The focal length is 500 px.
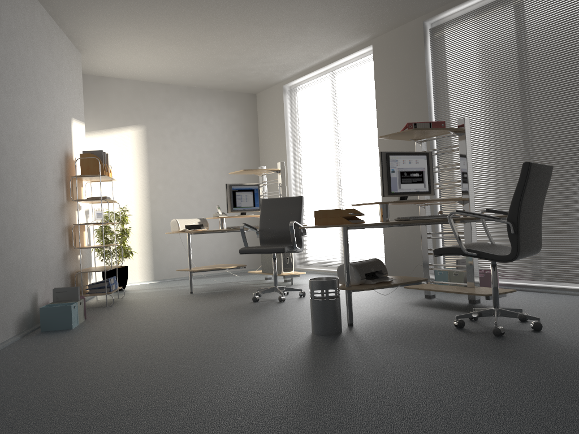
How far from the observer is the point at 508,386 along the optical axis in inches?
86.1

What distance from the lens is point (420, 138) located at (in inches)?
177

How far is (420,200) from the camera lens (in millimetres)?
3982

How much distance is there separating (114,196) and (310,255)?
297cm

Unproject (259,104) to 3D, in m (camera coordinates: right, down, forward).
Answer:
(-0.51, -1.90, 8.49)

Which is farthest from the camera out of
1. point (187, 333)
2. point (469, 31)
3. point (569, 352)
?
point (469, 31)

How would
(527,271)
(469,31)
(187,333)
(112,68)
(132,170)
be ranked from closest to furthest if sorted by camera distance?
(187,333), (527,271), (469,31), (112,68), (132,170)

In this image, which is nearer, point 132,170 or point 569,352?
point 569,352

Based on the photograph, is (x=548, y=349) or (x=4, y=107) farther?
(x=4, y=107)

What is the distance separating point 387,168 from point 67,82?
12.1ft

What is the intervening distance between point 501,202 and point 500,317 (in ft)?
5.69

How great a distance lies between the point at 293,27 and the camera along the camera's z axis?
18.8ft

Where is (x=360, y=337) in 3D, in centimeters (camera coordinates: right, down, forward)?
(46, 78, 325)

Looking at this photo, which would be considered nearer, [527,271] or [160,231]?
[527,271]

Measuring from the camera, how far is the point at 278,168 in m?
6.55

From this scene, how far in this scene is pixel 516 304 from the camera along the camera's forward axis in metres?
4.06

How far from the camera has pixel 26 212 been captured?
415cm

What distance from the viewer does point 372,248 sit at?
21.3 ft

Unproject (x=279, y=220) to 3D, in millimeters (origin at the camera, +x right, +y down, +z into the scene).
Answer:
(-105, 33, 5343)

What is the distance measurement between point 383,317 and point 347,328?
0.46 m

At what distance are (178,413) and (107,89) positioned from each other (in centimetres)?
608

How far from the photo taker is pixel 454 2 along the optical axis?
525cm

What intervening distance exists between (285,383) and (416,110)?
4.15 m
